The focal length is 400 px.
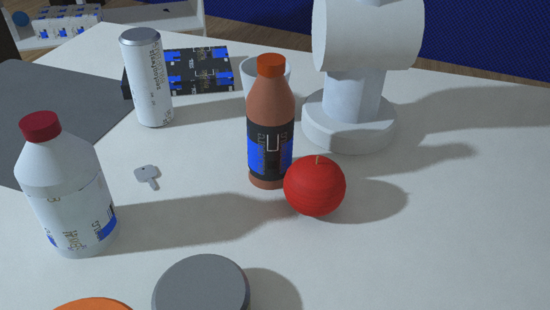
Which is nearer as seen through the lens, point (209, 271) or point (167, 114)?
point (209, 271)

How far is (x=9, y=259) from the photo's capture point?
40.5cm

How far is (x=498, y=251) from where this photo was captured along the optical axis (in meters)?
0.425

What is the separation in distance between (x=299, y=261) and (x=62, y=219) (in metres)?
0.232

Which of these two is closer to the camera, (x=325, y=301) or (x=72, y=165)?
(x=72, y=165)

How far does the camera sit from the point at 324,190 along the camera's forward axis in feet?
1.364

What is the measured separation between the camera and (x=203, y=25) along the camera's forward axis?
154.6 centimetres

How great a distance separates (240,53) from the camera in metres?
0.777

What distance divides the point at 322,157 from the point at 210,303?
19.5 centimetres

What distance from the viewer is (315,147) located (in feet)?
1.825

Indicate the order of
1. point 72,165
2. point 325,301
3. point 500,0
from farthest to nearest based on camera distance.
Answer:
point 500,0 > point 325,301 > point 72,165

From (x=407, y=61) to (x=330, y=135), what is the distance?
0.432 feet

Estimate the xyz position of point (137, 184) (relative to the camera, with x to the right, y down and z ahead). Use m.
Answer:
(-0.171, 0.036, 0.493)

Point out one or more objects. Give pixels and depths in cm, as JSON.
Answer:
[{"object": "key", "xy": [146, 174], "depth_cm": 50.1}, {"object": "can", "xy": [147, 75], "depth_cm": 52.6}, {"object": "bottle", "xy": [65, 187], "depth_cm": 35.0}]

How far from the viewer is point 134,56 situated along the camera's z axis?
0.507m

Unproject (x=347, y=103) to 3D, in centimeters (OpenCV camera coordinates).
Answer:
(9.6, -6.8, 52.2)

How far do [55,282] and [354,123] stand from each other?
0.394 metres

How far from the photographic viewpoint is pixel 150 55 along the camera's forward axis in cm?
51.3
